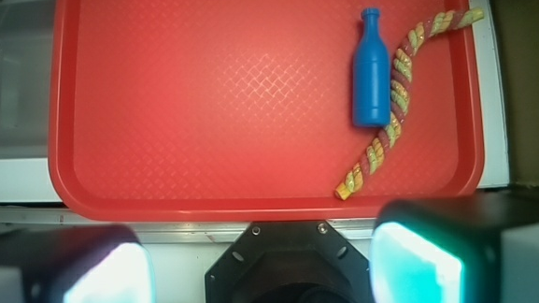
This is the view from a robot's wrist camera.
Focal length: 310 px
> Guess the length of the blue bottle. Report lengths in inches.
4.2 inches.
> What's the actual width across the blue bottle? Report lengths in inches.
1.2 inches.
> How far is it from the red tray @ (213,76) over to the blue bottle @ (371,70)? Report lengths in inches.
5.6 inches.
